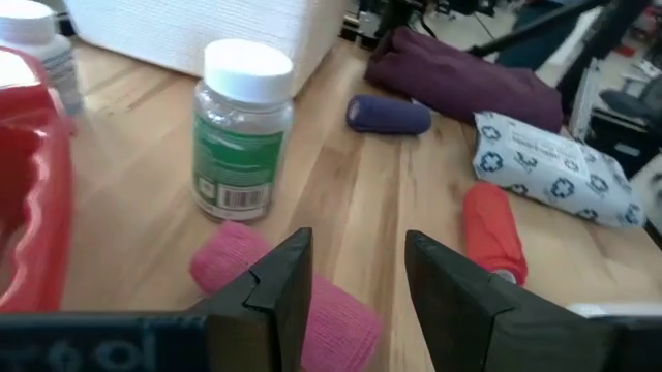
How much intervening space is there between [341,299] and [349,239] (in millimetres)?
85

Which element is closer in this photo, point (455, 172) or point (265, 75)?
point (265, 75)

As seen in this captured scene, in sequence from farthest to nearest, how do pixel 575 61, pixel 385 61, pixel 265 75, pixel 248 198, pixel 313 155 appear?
pixel 575 61 > pixel 385 61 > pixel 313 155 > pixel 248 198 > pixel 265 75

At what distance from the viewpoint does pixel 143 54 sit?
15.01 inches

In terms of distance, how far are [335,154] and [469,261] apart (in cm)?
29.1

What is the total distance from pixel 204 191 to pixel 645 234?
510 mm

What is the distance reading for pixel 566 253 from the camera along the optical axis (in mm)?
340

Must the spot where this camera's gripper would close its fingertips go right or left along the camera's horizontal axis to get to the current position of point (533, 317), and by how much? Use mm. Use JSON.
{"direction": "right", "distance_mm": 24}

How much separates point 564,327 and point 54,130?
22.6 centimetres

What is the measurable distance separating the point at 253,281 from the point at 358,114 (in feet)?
1.135

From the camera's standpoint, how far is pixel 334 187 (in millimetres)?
324

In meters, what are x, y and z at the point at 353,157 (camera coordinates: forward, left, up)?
(0.371, -0.022, 0.035)

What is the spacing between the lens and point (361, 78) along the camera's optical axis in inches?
21.71

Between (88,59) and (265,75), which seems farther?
(88,59)

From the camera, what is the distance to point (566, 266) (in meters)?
0.326

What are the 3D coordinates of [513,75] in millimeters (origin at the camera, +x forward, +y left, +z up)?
(552, -299, 188)

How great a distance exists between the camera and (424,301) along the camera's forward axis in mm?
88

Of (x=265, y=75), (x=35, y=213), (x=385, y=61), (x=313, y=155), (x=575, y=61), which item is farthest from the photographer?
(x=575, y=61)

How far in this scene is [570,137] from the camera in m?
0.600

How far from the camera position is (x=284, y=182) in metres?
0.311

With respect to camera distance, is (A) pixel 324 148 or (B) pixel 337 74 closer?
(A) pixel 324 148

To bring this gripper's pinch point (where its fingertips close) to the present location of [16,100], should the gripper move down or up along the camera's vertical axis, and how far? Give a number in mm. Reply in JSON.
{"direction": "up", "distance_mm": 64}

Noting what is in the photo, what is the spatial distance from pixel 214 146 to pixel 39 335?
0.185m

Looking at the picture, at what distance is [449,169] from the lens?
0.402 m

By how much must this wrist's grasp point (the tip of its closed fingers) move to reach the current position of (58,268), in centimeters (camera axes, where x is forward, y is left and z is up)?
(2.2, 12.0, -1.3)

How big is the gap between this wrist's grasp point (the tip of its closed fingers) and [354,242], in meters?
0.170

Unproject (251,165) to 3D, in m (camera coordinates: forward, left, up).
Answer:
(0.219, 0.053, 0.015)
